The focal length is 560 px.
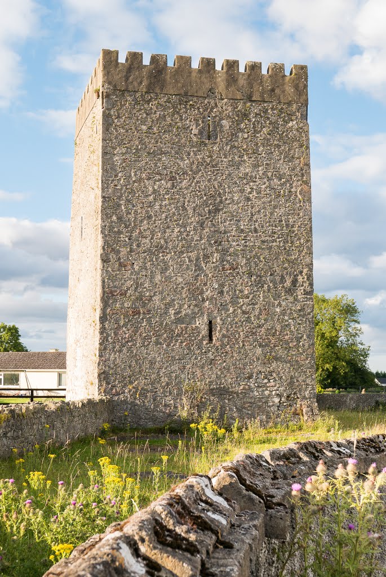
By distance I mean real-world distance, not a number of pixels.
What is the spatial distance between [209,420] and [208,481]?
1030cm

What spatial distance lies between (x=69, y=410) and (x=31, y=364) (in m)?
39.8

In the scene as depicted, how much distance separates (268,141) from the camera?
567 inches

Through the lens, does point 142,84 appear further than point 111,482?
Yes

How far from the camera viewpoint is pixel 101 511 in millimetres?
4410

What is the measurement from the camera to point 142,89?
45.9 feet

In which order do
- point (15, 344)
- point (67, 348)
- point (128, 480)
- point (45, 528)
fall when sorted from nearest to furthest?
point (45, 528) < point (128, 480) < point (67, 348) < point (15, 344)

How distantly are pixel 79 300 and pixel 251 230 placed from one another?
517 centimetres

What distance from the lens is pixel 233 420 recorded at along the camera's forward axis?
1339 centimetres

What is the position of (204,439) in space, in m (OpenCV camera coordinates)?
(0.22, 2.87, 10.67)

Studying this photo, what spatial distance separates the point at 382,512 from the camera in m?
3.16

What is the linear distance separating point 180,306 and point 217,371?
1.79 meters

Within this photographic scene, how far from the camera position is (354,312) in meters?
39.4

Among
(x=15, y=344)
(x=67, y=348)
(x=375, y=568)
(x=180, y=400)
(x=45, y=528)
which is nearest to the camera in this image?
(x=375, y=568)

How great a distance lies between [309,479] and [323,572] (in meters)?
0.54

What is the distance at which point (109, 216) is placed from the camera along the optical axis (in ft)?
44.4

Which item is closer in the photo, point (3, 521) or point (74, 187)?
point (3, 521)

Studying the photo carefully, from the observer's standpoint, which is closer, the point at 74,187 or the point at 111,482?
the point at 111,482

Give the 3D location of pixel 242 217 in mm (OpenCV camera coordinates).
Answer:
(1218, -1771, 13984)

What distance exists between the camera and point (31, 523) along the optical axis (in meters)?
4.44

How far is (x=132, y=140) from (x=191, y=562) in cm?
1291

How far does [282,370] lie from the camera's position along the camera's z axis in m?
13.8

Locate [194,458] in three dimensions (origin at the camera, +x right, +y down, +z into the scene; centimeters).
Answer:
(2, 251, 831)
